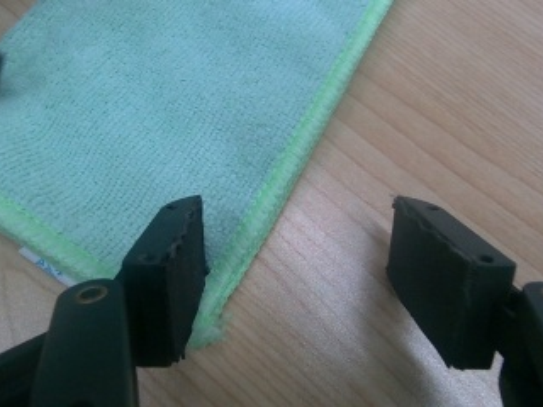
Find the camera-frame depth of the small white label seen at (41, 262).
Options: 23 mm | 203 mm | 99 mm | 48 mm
99 mm
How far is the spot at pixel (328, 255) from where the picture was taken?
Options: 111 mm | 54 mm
111 mm
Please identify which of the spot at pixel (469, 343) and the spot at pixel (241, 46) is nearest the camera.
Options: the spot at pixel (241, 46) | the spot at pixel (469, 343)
the spot at pixel (469, 343)
